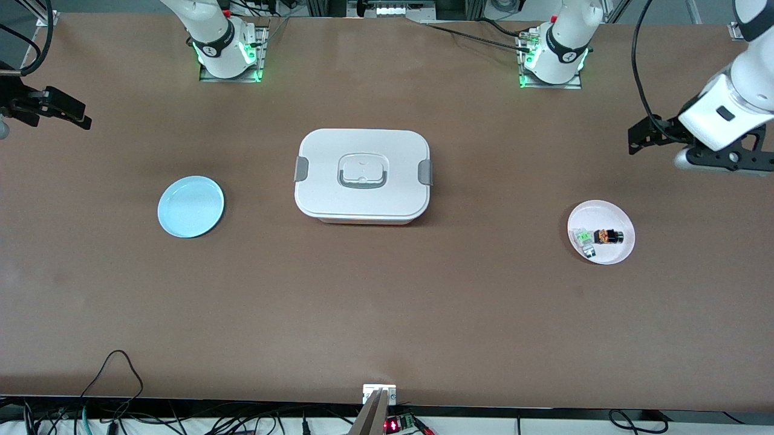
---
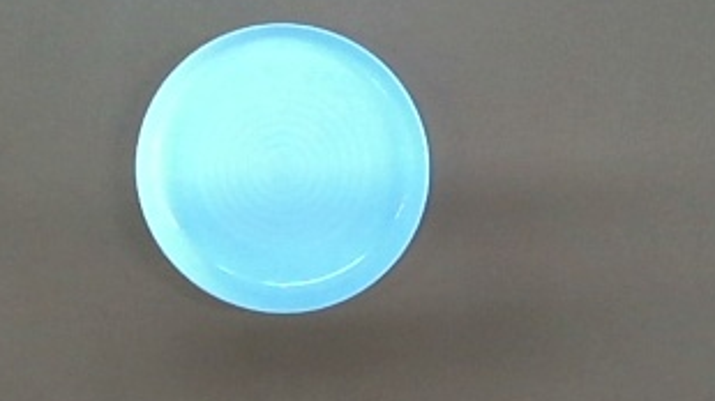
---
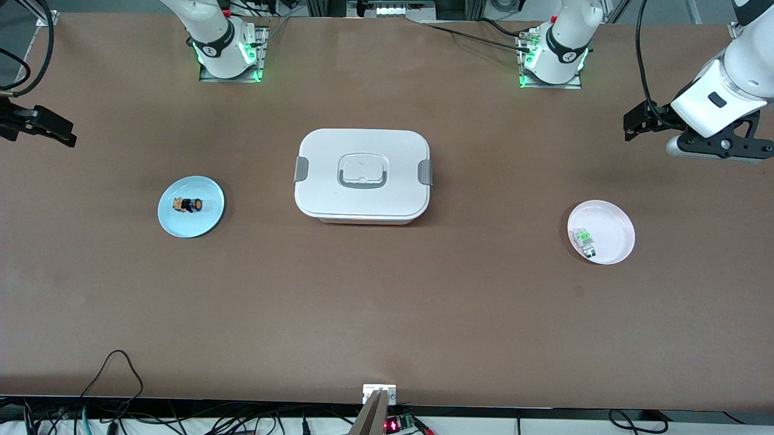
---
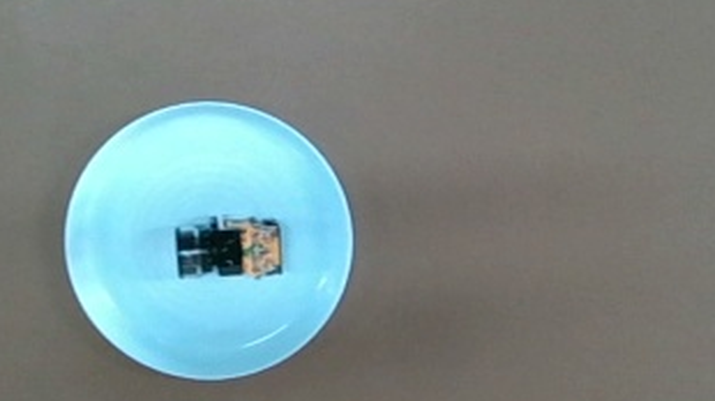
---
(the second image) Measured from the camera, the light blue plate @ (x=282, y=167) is fifty-eight centimetres away.
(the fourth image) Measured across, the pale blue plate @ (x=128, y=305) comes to nineteen centimetres.
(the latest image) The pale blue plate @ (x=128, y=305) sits sixty centimetres from the camera.
